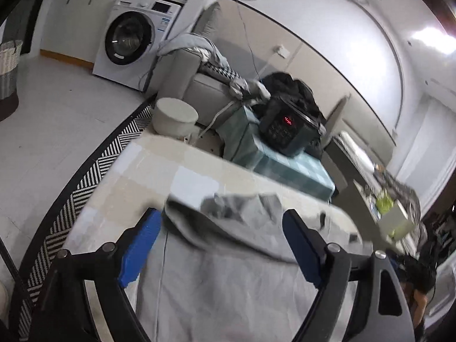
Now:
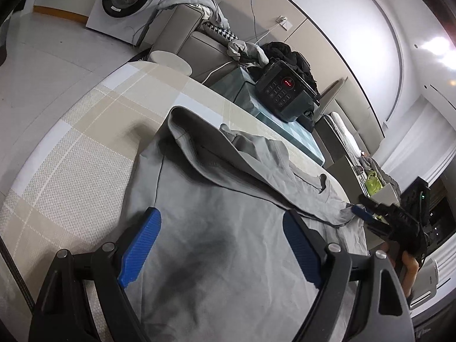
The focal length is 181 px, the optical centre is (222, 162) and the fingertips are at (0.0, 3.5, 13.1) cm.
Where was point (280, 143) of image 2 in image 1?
[274, 197]
